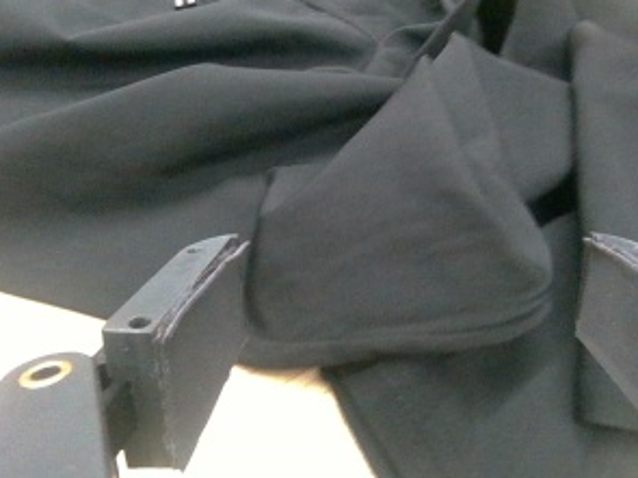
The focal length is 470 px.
How far does the point at (3, 42) lie from the point of view of this shot? Report lengths in cm.
23.7
distance camera the point at (236, 182)
Report lengths in cm.
20.9
Calculate the distance from the point at (530, 347) to the point at (236, 182). Report lengths in cm.
13.7
Camera distance of the point at (530, 459)? Report lengths in cm.
13.8
